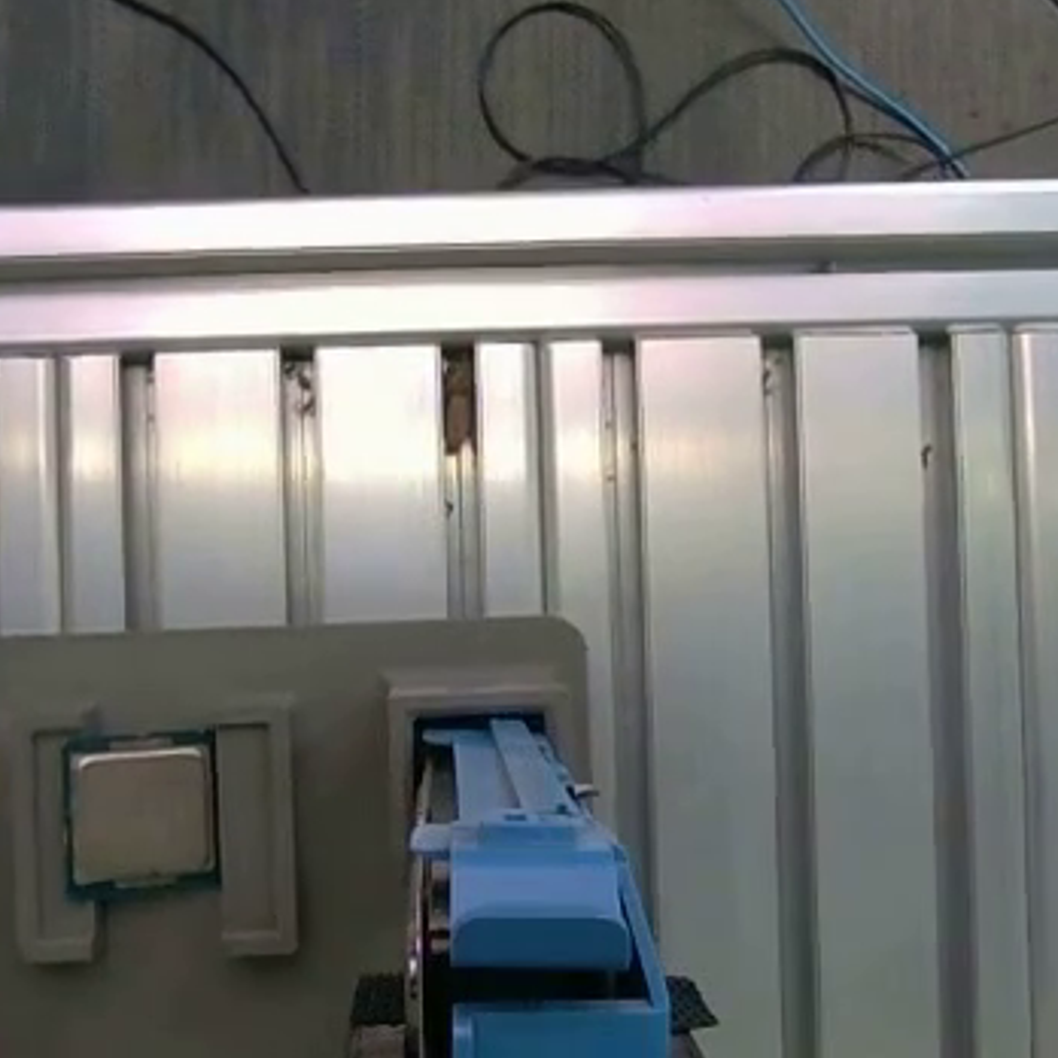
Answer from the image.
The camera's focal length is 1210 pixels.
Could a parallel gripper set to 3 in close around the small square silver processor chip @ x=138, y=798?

yes

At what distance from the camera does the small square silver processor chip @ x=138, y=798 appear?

approx. 280 mm

